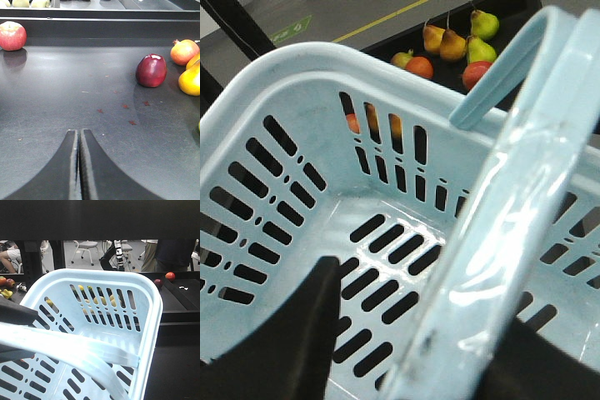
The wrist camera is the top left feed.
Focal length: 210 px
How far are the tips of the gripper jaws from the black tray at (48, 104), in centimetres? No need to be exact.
38 cm
